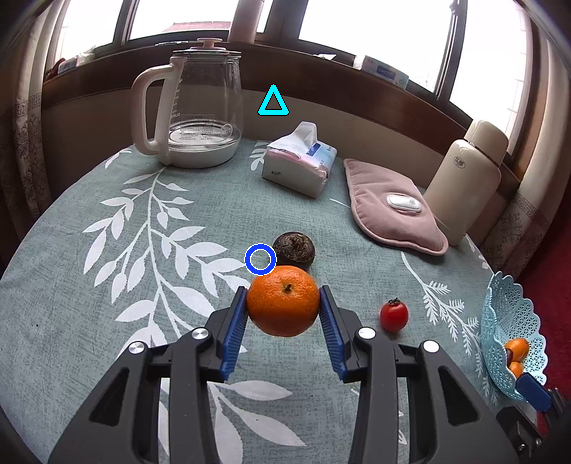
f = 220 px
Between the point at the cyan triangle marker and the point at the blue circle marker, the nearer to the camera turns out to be the point at the blue circle marker.
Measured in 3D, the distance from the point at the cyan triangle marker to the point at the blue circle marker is 40.0 cm.
